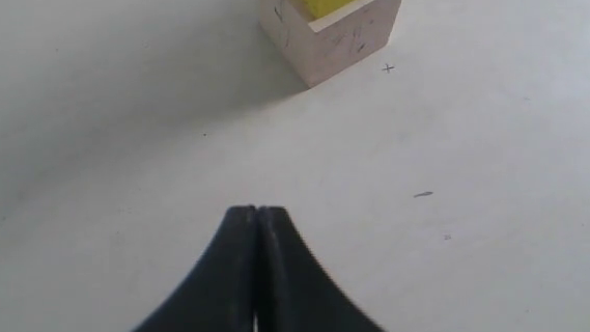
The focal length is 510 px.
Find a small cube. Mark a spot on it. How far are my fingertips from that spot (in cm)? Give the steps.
Where the fingertips would meet: at (263, 244), depth ≈ 12.0 cm
Small cube: at (324, 46), depth ≈ 36.1 cm
Forward = object depth - fingertip depth = 36.1 - 12.0 = 24.1 cm
Right of the fingertips ≈ 4.6 cm
Down from the fingertips ≈ -7.6 cm
Total distance = √(forward² + right² + down²) = √(24.1² + 4.6² + (-7.6)²) = 25.7 cm
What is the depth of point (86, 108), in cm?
41.1
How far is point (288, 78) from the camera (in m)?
0.414
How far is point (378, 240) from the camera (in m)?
0.351
